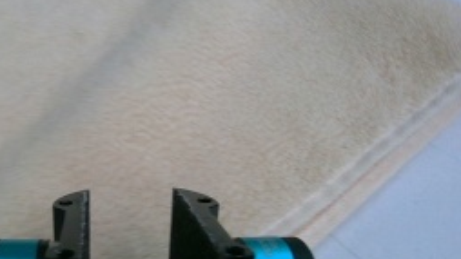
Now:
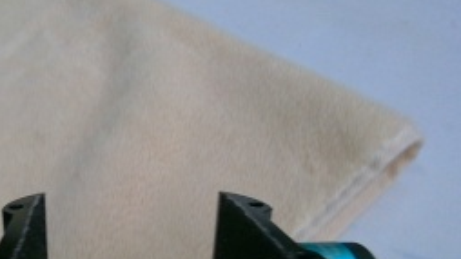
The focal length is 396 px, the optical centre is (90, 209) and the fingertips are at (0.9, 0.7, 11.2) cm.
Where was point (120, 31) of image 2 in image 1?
out of view
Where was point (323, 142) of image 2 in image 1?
[408, 50]
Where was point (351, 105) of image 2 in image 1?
[445, 8]
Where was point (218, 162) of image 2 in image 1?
[285, 68]
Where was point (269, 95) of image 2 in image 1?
[342, 0]
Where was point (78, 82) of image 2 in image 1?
out of view
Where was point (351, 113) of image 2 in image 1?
[445, 16]
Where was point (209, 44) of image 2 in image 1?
out of view
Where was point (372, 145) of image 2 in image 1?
out of view
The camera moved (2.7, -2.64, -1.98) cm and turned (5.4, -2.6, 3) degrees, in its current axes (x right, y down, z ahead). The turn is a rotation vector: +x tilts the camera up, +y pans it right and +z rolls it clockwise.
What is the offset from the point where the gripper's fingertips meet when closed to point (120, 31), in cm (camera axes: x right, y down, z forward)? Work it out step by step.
In image 1: out of view, so can't triangulate
Estimated depth ≈ 26.6 cm
Right of the camera ≈ 2.1 cm
Down from the camera ≈ -12.1 cm
Offset = (right, down, depth) − fingertips = (2.1, -12.1, 26.6) − (0.9, 0.7, 11.2) = (1.2, -12.8, 15.4) cm
Is that point where the fingertips would close? no
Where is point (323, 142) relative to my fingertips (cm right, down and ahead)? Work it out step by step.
In image 1: (408, 50)
Lens distortion: small
Without the rotation = (408, 50) rotated by (-5.4, 2.6, -3) degrees = (419, 70)
Parallax in x = 419 − 323 = 96 px
Pixels from centre = 419 − 90 = 329 px
Depth = (focal length × move right − pixels from centre × move ahead) / parallax = (396 × 2.7 − 329 × (-1.98)) / 96 = (1069.2 − (-651.42)) / 96 = 1720.62 / 96 = 17.9 cm
Right of the camera = (x − centre x) × depth / focal length = (323 − 90) × 17.9 / 396 = 10.5 cm
Down from the camera = (y − centre y) × depth / focal length = (142 − 209) × 17.9 / 396 = -3.0 cm
Offset = (right, down, depth) − fingertips = (10.5, -3.0, 17.9) − (0.9, 0.7, 11.2) = (9.6, -3.7, 6.7) cm
Is that point where the fingertips would close? no
